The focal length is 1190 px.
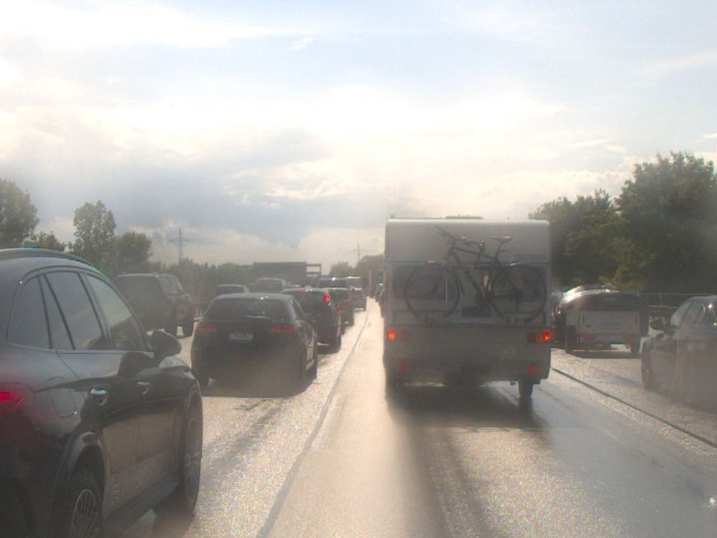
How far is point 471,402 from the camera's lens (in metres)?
15.9

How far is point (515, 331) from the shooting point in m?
15.1

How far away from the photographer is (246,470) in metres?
9.93

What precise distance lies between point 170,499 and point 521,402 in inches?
333

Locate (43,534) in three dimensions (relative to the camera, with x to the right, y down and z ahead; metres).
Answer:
(-1.16, 0.93, 4.34)

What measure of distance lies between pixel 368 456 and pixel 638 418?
4774 millimetres

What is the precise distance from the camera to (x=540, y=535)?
24.5 ft

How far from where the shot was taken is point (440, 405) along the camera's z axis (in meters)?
15.4

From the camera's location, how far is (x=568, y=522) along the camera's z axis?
25.7 ft

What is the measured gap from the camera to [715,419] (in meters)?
14.1

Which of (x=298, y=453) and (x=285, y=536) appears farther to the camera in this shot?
(x=298, y=453)

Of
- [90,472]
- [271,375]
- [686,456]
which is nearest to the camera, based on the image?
[90,472]

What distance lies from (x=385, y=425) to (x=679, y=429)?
3.20m

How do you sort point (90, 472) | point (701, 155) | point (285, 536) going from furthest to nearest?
point (701, 155)
point (285, 536)
point (90, 472)

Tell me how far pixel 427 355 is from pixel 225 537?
8085 mm

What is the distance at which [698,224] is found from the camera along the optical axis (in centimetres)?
6741

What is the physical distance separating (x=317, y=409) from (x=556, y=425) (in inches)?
120

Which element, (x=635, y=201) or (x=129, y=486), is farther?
(x=635, y=201)

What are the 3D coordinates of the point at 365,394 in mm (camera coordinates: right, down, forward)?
(94, 1724, 17112)

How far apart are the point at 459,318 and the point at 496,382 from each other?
1373mm

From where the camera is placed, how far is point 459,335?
1513cm

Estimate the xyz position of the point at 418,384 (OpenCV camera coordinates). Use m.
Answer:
(0.77, 1.41, 15.24)
